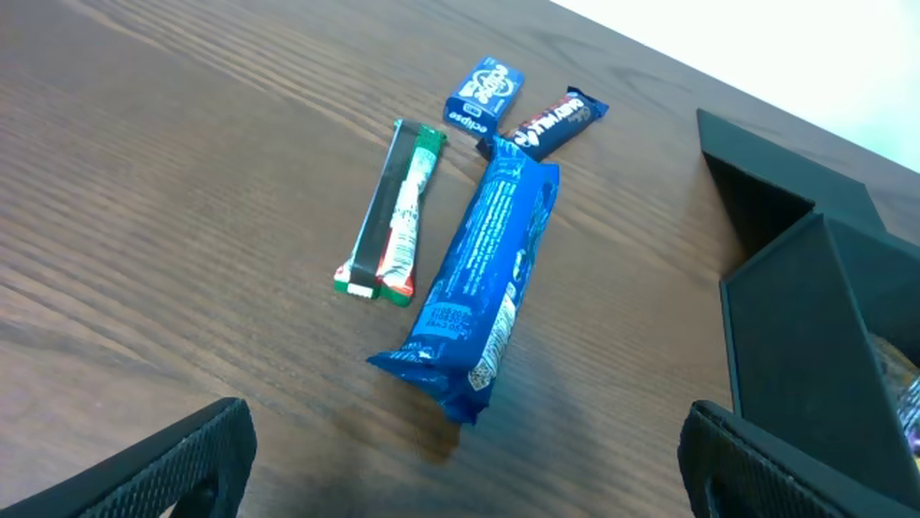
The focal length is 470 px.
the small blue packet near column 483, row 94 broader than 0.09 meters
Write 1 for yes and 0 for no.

0

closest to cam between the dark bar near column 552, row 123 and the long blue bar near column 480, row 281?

the long blue bar

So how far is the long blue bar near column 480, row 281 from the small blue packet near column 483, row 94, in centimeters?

about 18.3 centimeters

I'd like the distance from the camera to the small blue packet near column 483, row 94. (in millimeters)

about 338 millimeters

